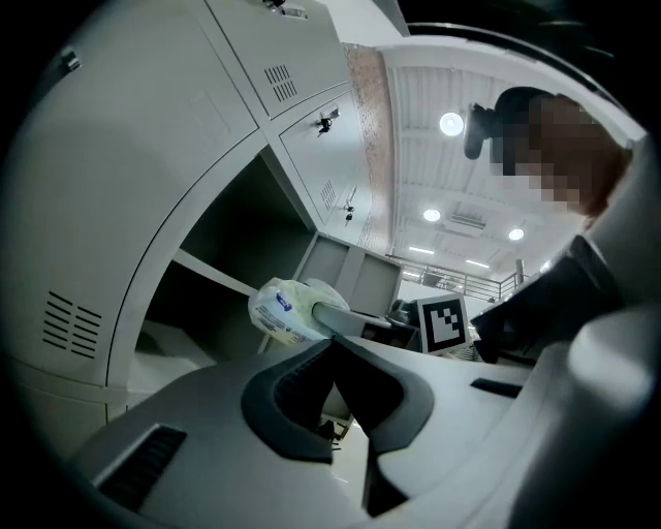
How far back from the lens is the surface at <337, 267>? I need it in centimetres.
39.6 centimeters
camera to the packet distance pls
I need it in centimetres. Write skip for anything that's not in the picture.
17.5 centimeters
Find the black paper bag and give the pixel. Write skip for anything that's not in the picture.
skip
